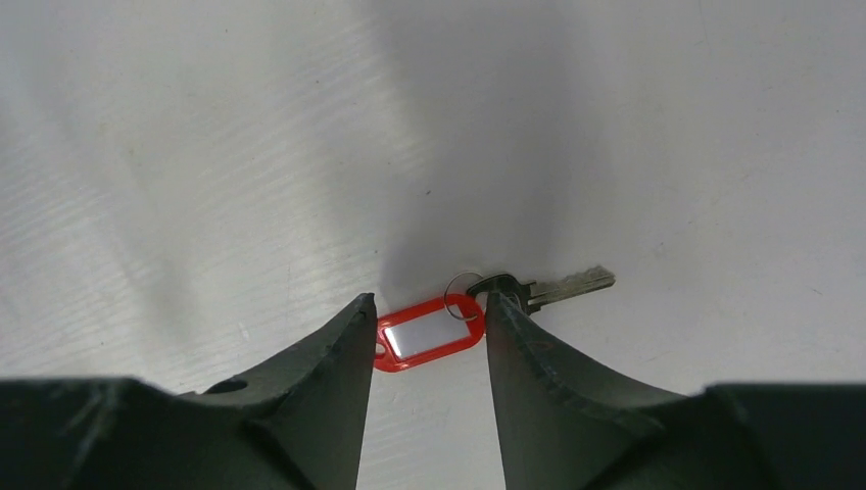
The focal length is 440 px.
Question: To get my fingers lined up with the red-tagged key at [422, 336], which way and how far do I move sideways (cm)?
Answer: 0.3 cm left

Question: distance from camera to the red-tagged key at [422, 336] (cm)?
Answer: 16.7 cm

